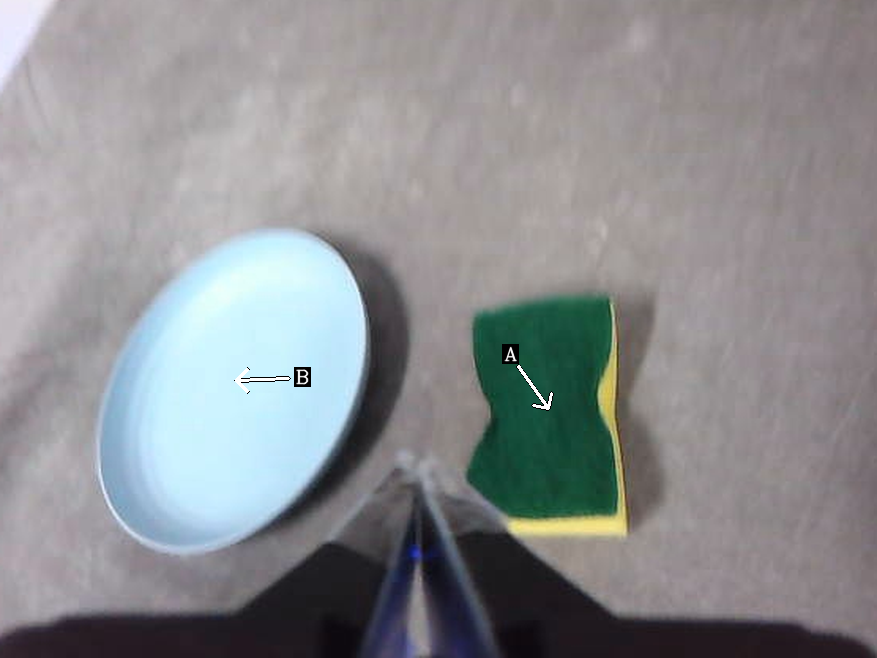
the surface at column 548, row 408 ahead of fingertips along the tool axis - 156 mm
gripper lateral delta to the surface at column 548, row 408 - 55 mm to the right
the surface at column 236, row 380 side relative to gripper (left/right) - left
